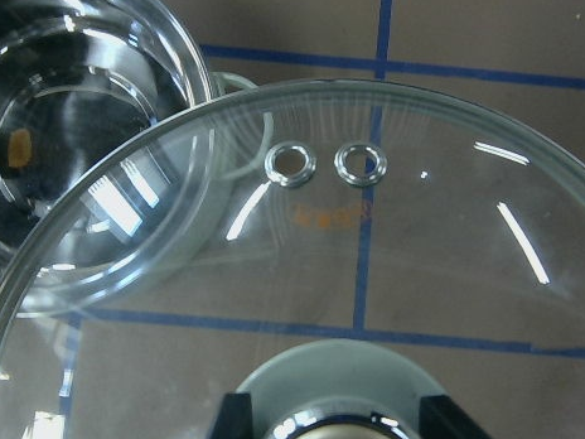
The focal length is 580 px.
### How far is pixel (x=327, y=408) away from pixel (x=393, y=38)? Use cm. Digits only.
42.8

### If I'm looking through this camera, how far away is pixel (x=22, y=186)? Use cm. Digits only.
45.8

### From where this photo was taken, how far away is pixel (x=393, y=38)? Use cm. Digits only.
50.4

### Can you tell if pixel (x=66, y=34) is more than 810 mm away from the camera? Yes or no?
No

